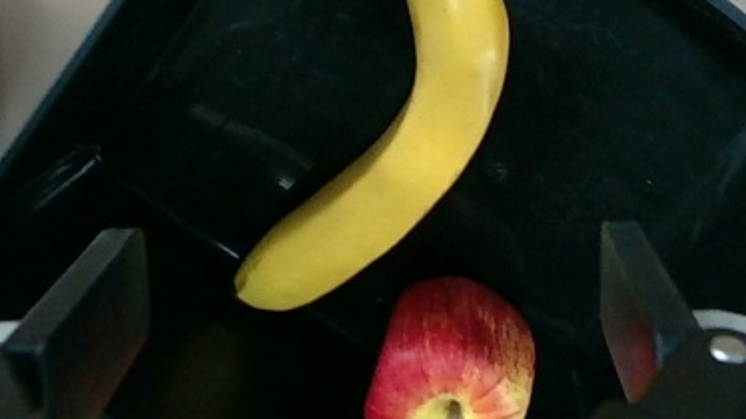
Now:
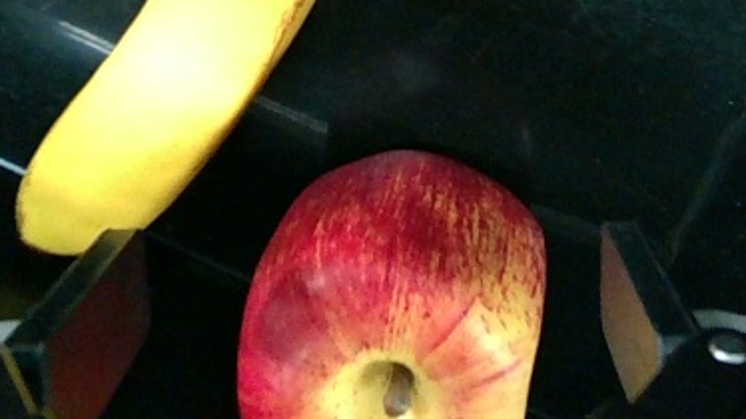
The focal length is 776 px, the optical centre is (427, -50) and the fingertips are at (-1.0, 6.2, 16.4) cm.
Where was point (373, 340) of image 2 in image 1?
[450, 388]
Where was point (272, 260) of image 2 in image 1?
[398, 336]
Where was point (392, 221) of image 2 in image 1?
[464, 326]
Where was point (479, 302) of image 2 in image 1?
[506, 376]
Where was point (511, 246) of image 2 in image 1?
[521, 347]
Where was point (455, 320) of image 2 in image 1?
[494, 384]
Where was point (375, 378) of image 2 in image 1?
[440, 406]
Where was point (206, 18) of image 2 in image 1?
[384, 204]
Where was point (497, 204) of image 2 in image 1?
[514, 320]
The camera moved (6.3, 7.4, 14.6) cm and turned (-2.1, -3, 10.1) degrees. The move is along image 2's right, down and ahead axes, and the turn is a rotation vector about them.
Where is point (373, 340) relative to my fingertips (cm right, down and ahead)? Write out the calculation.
Same point in image 1: (450, 388)
Lens distortion: small
Without the rotation = (450, 388) rotated by (2.1, 3, -10.1) degrees = (563, 339)
Parallax in x = 563 - 373 = 190 px
Pixels from centre = 563 - 427 = 136 px
Depth = (focal length * move right - pixels from centre * move ahead) / parallax = (776 * 6.3 - 136 * 14.6) / 190 = (4888.8 - 1985.6) / 190 = 2903.2 / 190 = 15.3 cm
Right of the camera = (x - centre x) * depth / focal length = (373 - 427) * 15.3 / 776 = -1.1 cm
Down from the camera = (y - centre y) * depth / focal length = (340 - (-50)) * 15.3 / 776 = 7.7 cm
Offset = (right, down, depth) - fingertips = (-1.1, 7.7, 15.3) - (-1.0, 6.2, 16.4) = (-0.1, 1.5, -1.1) cm
Would closing now pinch that exact spot? maybe
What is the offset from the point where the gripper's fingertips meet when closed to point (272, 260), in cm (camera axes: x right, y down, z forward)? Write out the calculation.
Same point in image 1: (398, 336)
Lens distortion: small
Without the rotation = (398, 336) rotated by (2.1, 3, -10.1) degrees = (503, 297)
Parallax in x = 503 - 272 = 231 px
Pixels from centre = 503 - 427 = 76 px
Depth = (focal length * move right - pixels from centre * move ahead) / parallax = (776 * 6.3 - 76 * 14.6) / 231 = (4888.8 - 1109.6) / 231 = 3779.2 / 231 = 16.4 cm
Right of the camera = (x - centre x) * depth / focal length = (272 - 427) * 16.4 / 776 = -3.3 cm
Down from the camera = (y - centre y) * depth / focal length = (260 - (-50)) * 16.4 / 776 = 6.6 cm
Offset = (right, down, depth) - fingertips = (-3.3, 6.6, 16.4) - (-1.0, 6.2, 16.4) = (-2.3, 0.4, 0.0) cm
Would closing now pinch that exact spot? maybe
